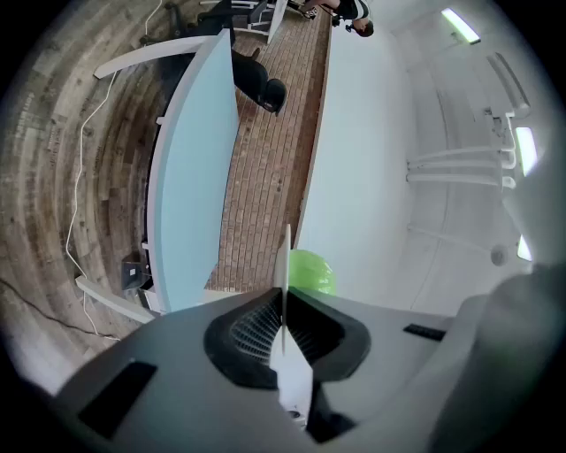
**Camera-to-spot at (369, 283) range? Tell me briefly.**
Approximately 1.46 metres.

**Judge whether the spot at (247, 183) lies more than 2 metres away from the camera.**
no

**Can you tell how much farther the camera is from the spot at (388, 257) than from the spot at (245, 281)? Tell me briefly.**
Around 0.25 metres, I think.

**How far is the spot at (388, 257) located from the spot at (325, 206)? Tell me briefly.**
Best guess: 1.24 metres.

**Would you say the spot at (357, 275) or the spot at (325, 206) is farther from the camera? Answer in a sentence.**
The spot at (357, 275) lies farther out.

**Looking at this photo, what's the depth of the spot at (384, 190)? Answer in a sentence.**
It's 1.21 metres away.

